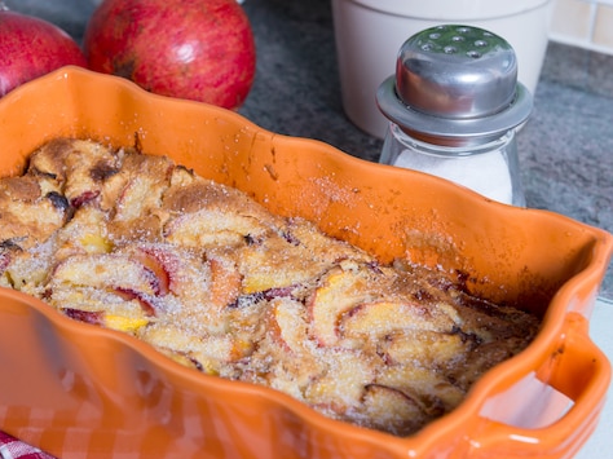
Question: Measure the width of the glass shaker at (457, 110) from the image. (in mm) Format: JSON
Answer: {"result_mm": 54}

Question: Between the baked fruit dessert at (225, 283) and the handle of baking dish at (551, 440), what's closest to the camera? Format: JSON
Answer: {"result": "handle of baking dish"}

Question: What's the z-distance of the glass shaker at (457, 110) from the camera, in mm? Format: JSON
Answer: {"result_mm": 548}

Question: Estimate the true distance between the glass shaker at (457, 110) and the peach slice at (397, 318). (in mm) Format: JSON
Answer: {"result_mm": 84}

